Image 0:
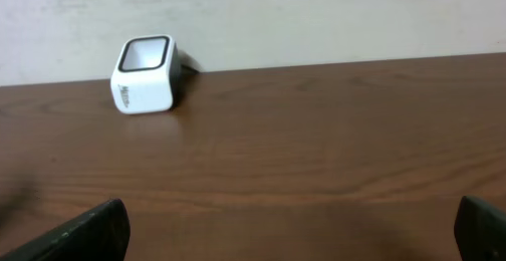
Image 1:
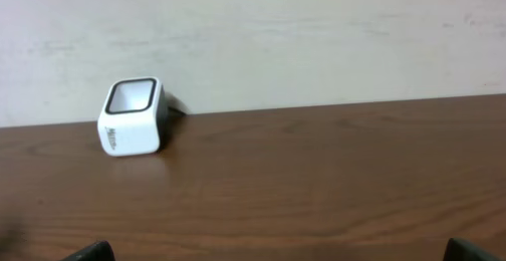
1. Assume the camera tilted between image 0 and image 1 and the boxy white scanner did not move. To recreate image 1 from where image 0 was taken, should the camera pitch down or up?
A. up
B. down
A
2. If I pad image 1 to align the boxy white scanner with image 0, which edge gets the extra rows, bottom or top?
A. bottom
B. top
A
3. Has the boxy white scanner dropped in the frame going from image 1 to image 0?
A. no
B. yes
A
